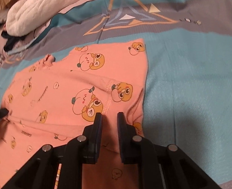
In camera coordinates, the spot at (50, 166) has a depth of 5 cm.
Between the spot at (178, 106) and the spot at (194, 54), the distance is 9 cm.
From where the picture was taken, the spot at (178, 106) is about 11 cm away.
In this image, the depth of the spot at (139, 90) is roughly 13 cm.
The depth at the spot at (189, 20) is 19 cm.
The spot at (193, 61) is at a depth of 13 cm.
The distance from the camera to the spot at (62, 131) comes out to 12 cm.
